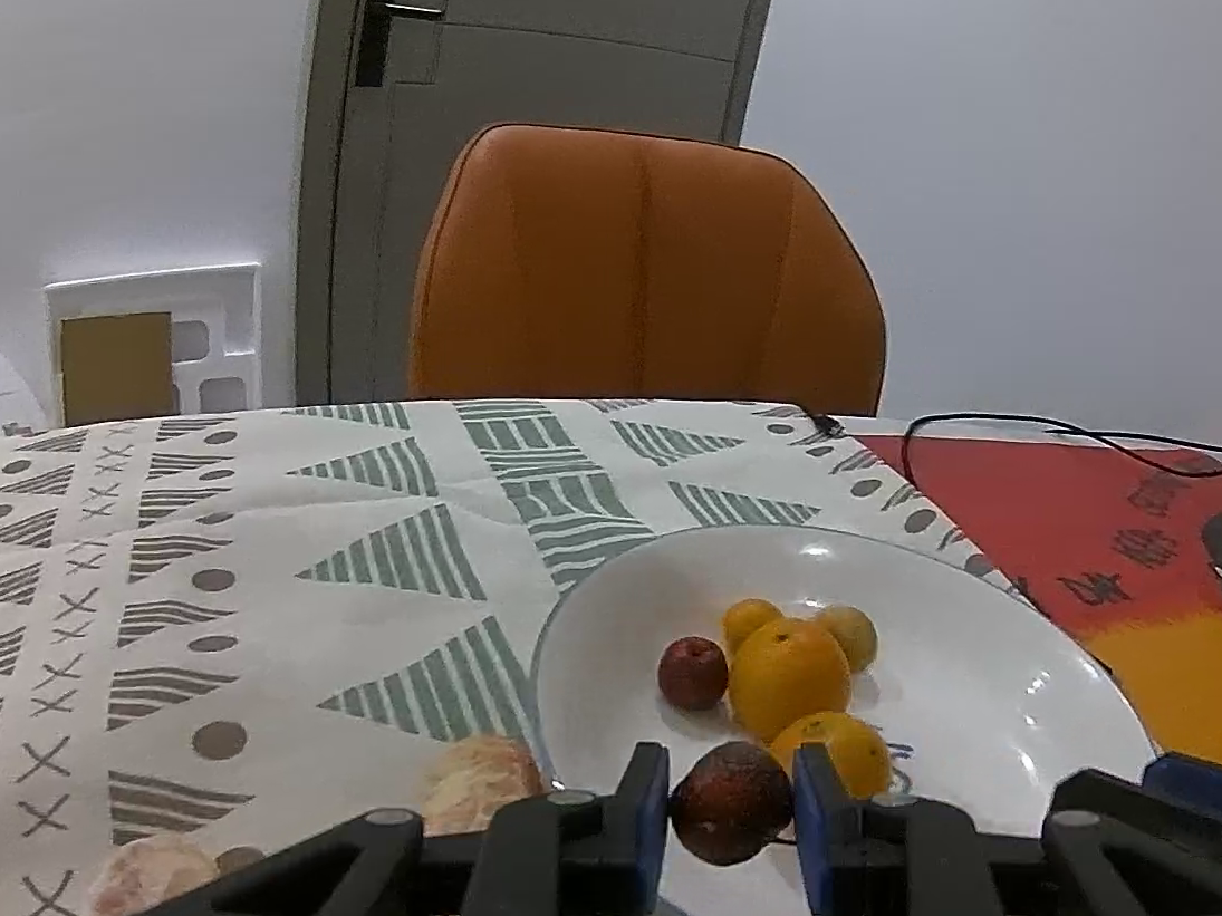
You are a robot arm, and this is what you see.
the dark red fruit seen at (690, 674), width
2.4 centimeters.
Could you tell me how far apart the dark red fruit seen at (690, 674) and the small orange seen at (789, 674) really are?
3.5 centimeters.
